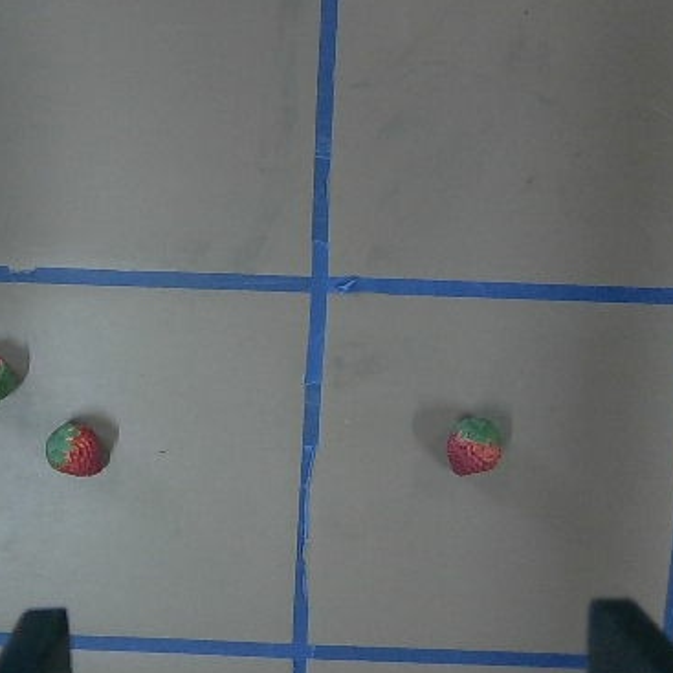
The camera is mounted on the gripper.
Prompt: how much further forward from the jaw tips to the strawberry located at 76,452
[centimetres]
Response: Close to 34.1 cm.

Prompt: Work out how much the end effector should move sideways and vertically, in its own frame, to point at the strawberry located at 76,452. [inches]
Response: Move 4.9 in to the left and 2.3 in down.

